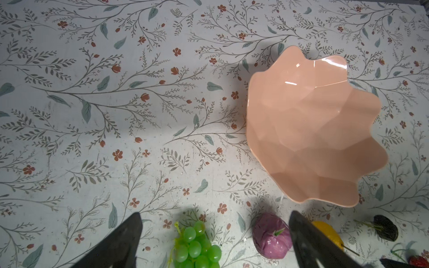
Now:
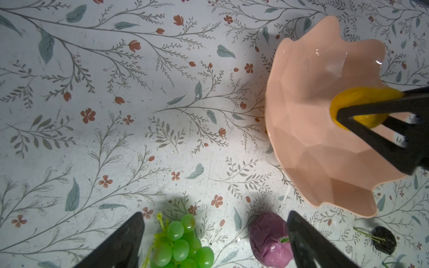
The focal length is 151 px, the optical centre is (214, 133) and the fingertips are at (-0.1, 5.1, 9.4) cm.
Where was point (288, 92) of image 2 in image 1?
[270, 109]
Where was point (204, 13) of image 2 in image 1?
[193, 60]
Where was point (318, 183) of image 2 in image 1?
[306, 182]
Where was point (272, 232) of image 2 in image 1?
[268, 228]
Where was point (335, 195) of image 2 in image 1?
[321, 191]
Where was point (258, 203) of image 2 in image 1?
[257, 206]
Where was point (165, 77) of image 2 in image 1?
[169, 116]
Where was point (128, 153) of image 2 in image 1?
[149, 179]
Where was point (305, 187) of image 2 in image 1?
[291, 187]
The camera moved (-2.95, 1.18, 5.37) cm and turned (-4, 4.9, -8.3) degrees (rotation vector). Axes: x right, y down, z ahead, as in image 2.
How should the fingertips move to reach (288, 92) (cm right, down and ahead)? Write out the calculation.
Match in image 1: (270, 109)
Lens distortion: small
With the camera's turn undone = (270, 109) rotated by (4, -4.9, 8.3) degrees = (260, 106)
Parallax in x = 260 − 288 = -28 px
Pixels from centre = 260 − 214 = 46 px
Depth = (focal length × move right − pixels from centre × move ahead) ÷ parallax = (151 × (-2.95) − 46 × 5.37) ÷ (-28) = (-445.45 − 247.02) ÷ (-28) = -692.47 ÷ (-28) = 24.7 cm
Right of the camera ≈ 12.0 cm
Down from the camera ≈ -6.3 cm
Offset = (right, down, depth) − fingertips = (12.0, -6.3, 24.7) − (-0.1, 5.1, 9.4) = (12.1, -11.4, 15.3) cm
Between the fingers? no
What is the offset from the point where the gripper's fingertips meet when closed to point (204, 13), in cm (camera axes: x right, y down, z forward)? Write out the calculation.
Match in image 1: (193, 60)
Lens distortion: small
With the camera's turn undone = (193, 60) rotated by (4, -4.9, 8.3) degrees = (191, 42)
Parallax in y = 42 − 13 = 29 px
Pixels from centre = 42 − 133 = -91 px
Depth = (focal length × move down − pixels from centre × move ahead) ÷ parallax = (151 × 1.18 − (-91) × 5.37) ÷ 29 = (178.18 − (-488.67)) ÷ 29 = 666.85 ÷ 29 = 23.0 cm
Right of the camera ≈ -1.6 cm
Down from the camera ≈ -17.2 cm
Offset = (right, down, depth) − fingertips = (-1.6, -17.2, 23.0) − (-0.1, 5.1, 9.4) = (-1.5, -22.3, 13.6) cm
Between the fingers? no
